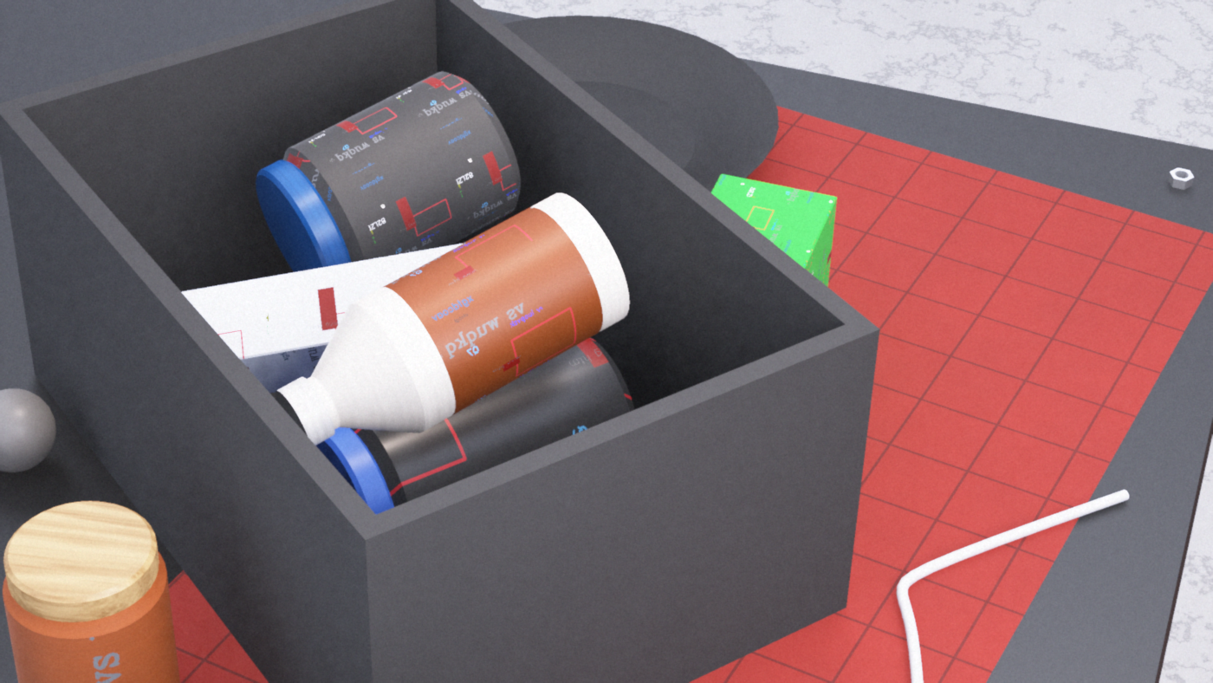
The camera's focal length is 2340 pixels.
Is it more than 0.86 meters from the camera to the ball at column 24, row 430?
a. No b. Yes
b
what depth is the nut at column 1181, row 178 at
a. 1.00 meters b. 0.69 meters c. 1.44 meters
c
which one closer to camera, point column 441, row 191 or point column 113, row 40?
a. point column 441, row 191 b. point column 113, row 40
a
Point column 775, row 237 is how far from the camera?
a. 1.26 meters b. 2.31 meters c. 0.69 meters
a
Identify the one closer to the camera: point column 61, row 389 or point column 328, row 414.
a. point column 61, row 389 b. point column 328, row 414
b
Find the distance between the jar at column 392, row 178 and the camera.
a. 1.16 meters b. 1.78 meters
a
What distance separates point column 295, row 15 from the camera?
a. 0.60 meters b. 1.59 meters c. 0.98 meters d. 0.37 meters
b
The ball at column 24, row 430 is how far from the nut at column 1181, row 178?
a. 0.48 meters b. 0.22 meters c. 0.33 meters d. 0.71 meters
d
